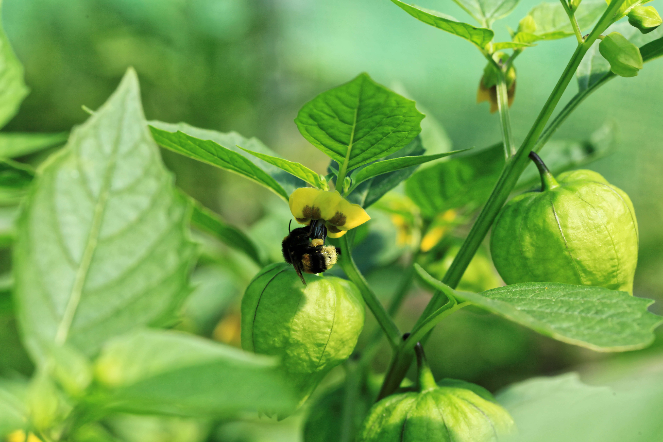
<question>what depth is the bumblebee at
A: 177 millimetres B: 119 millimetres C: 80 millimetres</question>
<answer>A</answer>
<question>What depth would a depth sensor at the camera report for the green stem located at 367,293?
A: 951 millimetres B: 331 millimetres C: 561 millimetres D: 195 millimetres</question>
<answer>D</answer>
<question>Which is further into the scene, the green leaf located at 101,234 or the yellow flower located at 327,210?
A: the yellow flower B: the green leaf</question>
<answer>A</answer>
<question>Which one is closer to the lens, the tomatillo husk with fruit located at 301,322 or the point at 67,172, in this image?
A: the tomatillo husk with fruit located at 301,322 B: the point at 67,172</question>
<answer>B</answer>
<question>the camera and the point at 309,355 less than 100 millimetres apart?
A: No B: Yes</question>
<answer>A</answer>
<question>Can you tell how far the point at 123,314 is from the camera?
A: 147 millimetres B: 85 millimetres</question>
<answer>A</answer>
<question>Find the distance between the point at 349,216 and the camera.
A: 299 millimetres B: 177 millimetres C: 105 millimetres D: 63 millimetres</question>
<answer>B</answer>
